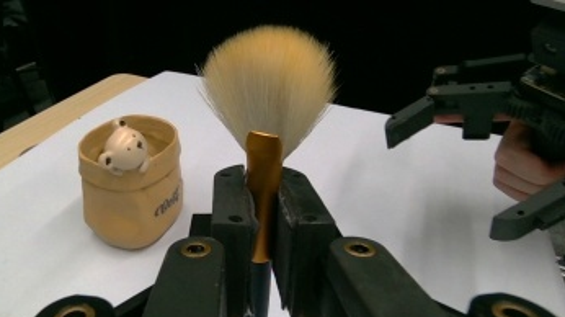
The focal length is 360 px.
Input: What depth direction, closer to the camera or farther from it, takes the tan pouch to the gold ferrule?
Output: closer
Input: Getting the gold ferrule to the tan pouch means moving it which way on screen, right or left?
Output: left
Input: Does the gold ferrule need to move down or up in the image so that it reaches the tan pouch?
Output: down
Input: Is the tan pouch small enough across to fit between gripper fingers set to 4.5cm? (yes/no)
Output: no
